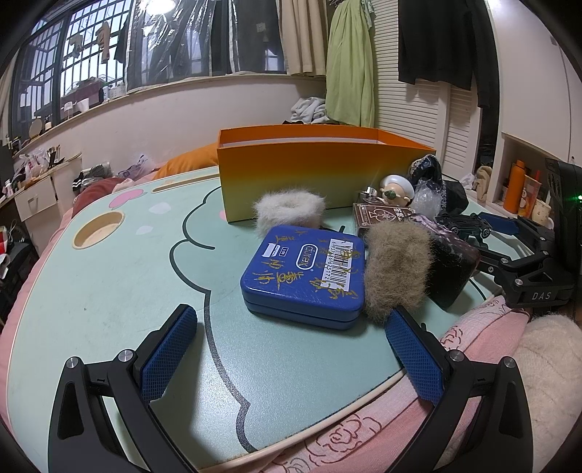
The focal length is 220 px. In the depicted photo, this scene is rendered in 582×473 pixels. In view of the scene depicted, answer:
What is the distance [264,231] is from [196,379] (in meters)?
0.114

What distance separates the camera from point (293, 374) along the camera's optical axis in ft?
0.299

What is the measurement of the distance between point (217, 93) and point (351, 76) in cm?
84.6

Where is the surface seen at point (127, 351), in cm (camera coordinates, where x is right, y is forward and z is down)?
(-6.4, 6.3, 4.2)

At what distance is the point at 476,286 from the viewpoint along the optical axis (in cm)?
12.9

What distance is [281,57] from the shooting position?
1241 millimetres

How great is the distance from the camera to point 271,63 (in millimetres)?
1245

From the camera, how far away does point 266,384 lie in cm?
8.7

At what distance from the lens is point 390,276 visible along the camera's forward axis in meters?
0.103

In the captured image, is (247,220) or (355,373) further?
(247,220)

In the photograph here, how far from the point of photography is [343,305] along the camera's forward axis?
0.331ft

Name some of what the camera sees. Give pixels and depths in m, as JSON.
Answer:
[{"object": "dark block", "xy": [455, 269], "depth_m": 0.104}, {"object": "worktop", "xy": [109, 290], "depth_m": 0.125}, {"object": "orange box", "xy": [319, 181], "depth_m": 0.194}, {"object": "brown fur", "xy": [396, 269], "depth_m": 0.104}]

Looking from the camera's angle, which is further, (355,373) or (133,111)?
(133,111)

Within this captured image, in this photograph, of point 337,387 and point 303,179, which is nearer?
point 337,387

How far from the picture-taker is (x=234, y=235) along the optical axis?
183mm

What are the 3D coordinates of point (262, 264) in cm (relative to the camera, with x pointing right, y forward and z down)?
(-1.5, 12.3, 1.1)

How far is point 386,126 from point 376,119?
3.40 inches

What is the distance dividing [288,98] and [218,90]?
1.640ft
